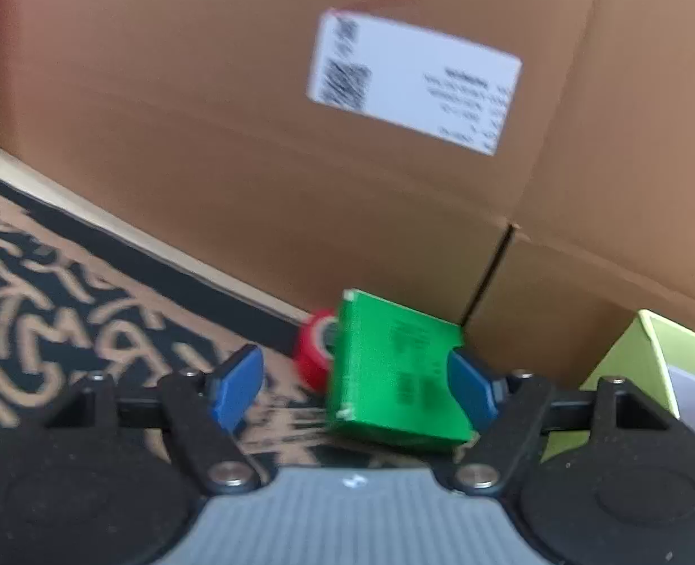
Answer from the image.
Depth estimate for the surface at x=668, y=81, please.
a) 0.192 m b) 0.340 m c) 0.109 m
c)
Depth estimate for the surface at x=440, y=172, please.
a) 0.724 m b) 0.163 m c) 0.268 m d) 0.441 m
b)
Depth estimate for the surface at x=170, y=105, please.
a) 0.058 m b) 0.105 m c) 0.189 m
c)
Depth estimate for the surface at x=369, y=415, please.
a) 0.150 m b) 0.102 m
a)
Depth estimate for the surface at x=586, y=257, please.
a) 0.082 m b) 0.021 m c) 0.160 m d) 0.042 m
c)
